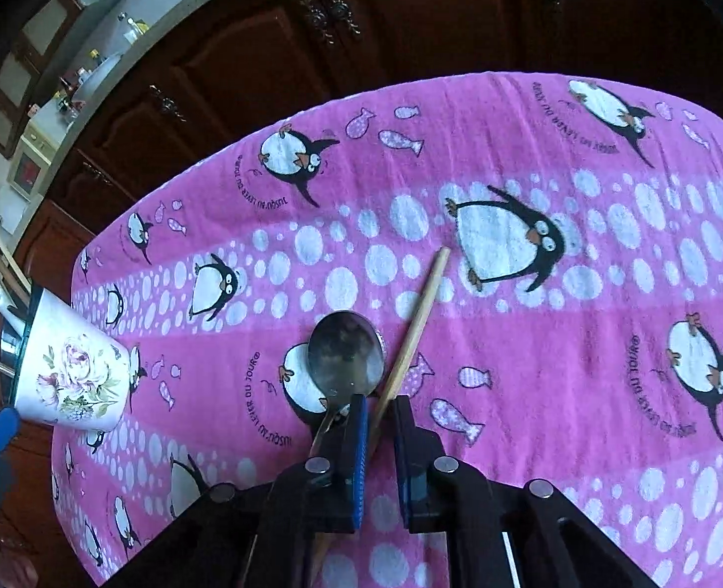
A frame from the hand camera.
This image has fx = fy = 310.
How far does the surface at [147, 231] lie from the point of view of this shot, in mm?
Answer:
240 mm
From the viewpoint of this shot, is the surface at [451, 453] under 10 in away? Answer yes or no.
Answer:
yes
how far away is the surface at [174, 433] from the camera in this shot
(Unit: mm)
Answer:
163 mm
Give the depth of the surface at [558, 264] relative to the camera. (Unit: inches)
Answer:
4.7 in
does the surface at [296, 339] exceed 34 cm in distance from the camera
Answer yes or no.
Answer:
no
